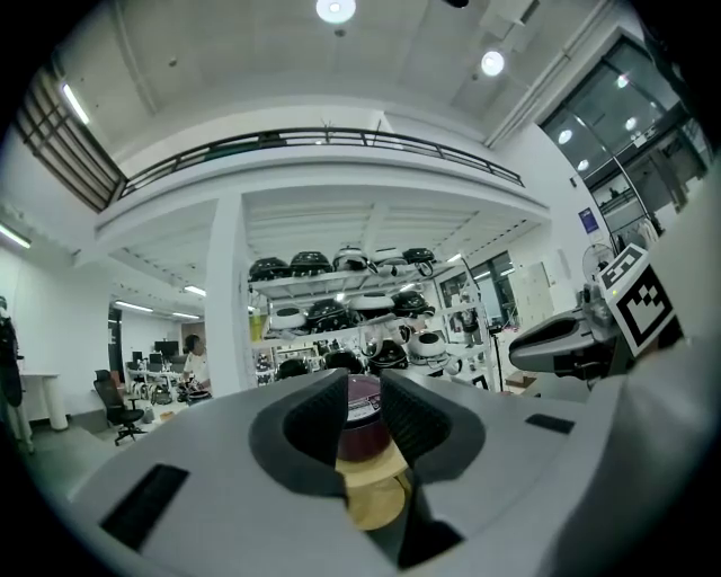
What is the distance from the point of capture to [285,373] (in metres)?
1.128

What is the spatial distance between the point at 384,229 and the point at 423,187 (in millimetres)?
1201

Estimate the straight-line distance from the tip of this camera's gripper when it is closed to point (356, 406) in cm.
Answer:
44.4

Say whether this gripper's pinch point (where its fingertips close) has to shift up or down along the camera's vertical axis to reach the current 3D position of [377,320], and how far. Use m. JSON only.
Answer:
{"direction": "down", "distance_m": 0.190}

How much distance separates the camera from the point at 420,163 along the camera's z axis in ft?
4.961

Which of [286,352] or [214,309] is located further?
[286,352]

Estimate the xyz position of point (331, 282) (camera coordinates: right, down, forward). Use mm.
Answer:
(-265, -29, 1441)

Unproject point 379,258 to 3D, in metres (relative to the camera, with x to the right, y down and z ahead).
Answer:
(0.132, -0.218, 1.354)

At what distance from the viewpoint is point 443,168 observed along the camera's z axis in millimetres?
1583

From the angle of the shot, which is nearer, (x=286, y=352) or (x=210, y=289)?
(x=210, y=289)

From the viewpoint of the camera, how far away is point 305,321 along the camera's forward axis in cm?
120.7

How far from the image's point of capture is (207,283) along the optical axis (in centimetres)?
92.3

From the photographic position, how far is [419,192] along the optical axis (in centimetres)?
159.6

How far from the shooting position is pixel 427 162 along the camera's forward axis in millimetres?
1531

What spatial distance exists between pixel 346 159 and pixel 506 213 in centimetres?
266.6

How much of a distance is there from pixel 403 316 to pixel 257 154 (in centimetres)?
187.8

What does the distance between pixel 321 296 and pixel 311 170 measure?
122.2 cm

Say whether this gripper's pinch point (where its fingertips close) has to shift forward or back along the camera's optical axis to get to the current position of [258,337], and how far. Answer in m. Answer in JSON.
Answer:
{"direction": "forward", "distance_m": 0.938}

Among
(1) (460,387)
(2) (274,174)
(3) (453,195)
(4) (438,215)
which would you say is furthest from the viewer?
(4) (438,215)

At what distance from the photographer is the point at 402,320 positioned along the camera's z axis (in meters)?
1.238

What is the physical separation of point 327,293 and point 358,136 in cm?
214.7

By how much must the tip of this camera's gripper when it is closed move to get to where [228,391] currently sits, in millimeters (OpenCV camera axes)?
(-842, 605, 680)

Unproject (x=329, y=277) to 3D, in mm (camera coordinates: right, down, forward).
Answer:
(-240, -57, 1214)

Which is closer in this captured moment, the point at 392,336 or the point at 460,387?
the point at 460,387

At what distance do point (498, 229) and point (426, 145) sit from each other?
256.1 centimetres

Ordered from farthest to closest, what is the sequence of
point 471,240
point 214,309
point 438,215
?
1. point 471,240
2. point 438,215
3. point 214,309

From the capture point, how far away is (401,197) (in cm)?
167.4
